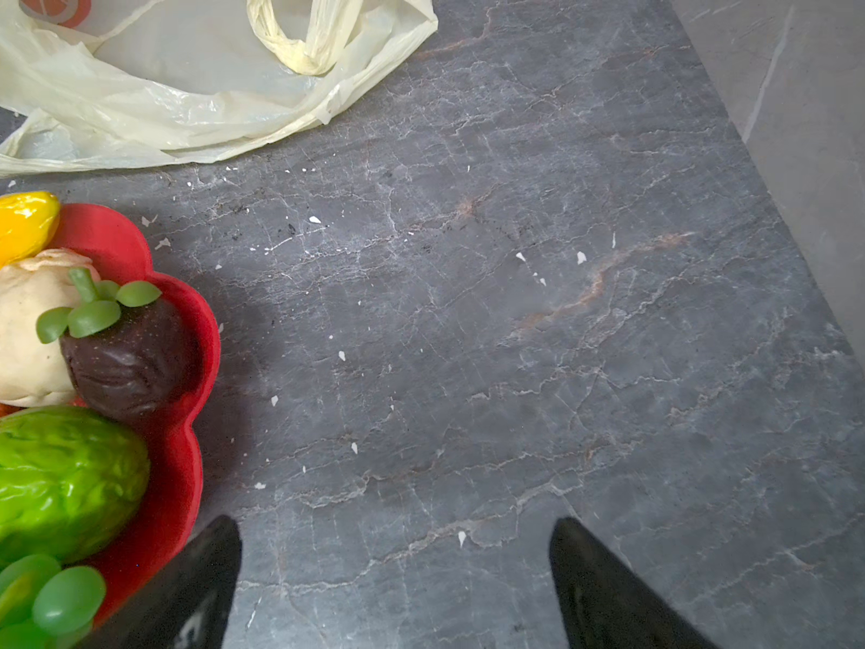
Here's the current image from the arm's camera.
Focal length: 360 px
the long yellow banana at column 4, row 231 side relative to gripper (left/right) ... left
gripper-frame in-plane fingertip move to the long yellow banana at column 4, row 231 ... left: 0.220 meters, up: 0.040 meters
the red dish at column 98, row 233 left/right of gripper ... left
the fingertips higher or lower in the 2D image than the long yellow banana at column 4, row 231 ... lower
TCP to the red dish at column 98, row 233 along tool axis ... 0.156 meters
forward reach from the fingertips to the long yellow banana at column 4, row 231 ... 0.147 meters
